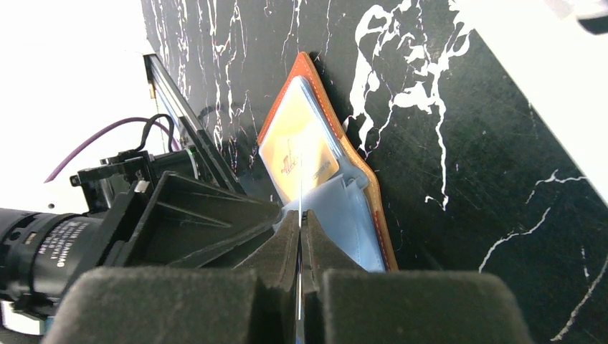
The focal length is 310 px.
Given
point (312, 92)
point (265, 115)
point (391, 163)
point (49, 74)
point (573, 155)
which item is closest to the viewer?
point (573, 155)

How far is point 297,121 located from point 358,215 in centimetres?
6.6

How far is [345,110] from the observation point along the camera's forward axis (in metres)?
0.165

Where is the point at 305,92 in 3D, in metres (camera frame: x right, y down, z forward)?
(0.001, -0.046, 0.174)

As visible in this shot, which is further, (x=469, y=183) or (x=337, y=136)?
(x=337, y=136)

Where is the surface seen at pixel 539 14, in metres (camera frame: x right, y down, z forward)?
(0.065, -0.044, 0.085)

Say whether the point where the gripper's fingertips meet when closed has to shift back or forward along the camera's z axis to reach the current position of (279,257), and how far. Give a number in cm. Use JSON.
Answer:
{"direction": "back", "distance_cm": 6.3}

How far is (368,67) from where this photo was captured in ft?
0.470

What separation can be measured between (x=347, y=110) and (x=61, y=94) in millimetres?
654

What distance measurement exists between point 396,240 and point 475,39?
97 millimetres

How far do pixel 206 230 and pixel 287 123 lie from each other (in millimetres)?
84

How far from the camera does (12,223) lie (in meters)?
0.189

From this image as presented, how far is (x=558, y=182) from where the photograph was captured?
9.2 cm

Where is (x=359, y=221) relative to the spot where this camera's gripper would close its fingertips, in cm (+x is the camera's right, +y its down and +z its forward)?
(3.0, 0.4, 1.0)

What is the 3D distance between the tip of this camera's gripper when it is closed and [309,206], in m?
0.013

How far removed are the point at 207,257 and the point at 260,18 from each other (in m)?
0.163

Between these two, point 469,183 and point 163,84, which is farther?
point 163,84

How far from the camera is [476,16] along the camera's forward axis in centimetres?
9.9

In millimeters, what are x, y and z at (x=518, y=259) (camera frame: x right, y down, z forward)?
(75, 30, 108)

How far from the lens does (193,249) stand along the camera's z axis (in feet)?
0.604

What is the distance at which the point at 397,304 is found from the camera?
0.031 meters

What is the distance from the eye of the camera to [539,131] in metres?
0.093

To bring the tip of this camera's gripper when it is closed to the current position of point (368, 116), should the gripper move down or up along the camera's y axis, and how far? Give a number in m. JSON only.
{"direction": "up", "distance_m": 0.048}

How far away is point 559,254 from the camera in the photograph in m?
0.097

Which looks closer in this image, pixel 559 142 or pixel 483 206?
pixel 559 142

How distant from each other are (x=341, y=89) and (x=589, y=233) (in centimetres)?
11.5

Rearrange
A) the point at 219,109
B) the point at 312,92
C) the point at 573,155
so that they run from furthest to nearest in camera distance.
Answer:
the point at 219,109, the point at 312,92, the point at 573,155
